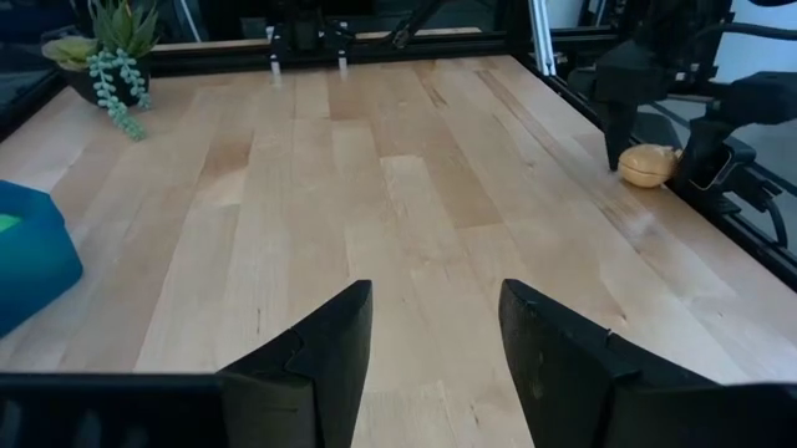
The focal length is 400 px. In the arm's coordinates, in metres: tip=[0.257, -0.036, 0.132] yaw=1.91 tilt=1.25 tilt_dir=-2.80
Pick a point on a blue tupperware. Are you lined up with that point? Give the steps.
Blue tupperware: at (40, 261)
Going straight down, the gripper lands: below the picture
Gap right in the picture ≈ -0.260 m
Gap up in the picture ≈ 0.126 m
Picture right, in the arm's axes = (cos(yaw), sin(yaw)) = (cos(1.91), sin(1.91)) = (-0.333, 0.943)
Picture up, in the arm's axes = (-sin(yaw), cos(yaw)) = (-0.943, -0.333)
Move = gap right × picture right + gap up × picture up = -0.260 × (-0.333, 0.943) + 0.126 × (-0.943, -0.333) = (-0.032, -0.287) m
New position = tip + move = (0.257, -0.036) + (-0.032, -0.287) = (0.225, -0.323) m
Length of the move = √((-0.032)² + (-0.287)²) = 0.289 m
Lined up (within 0.02 m)? 0.289 ≥ 0.02, so no
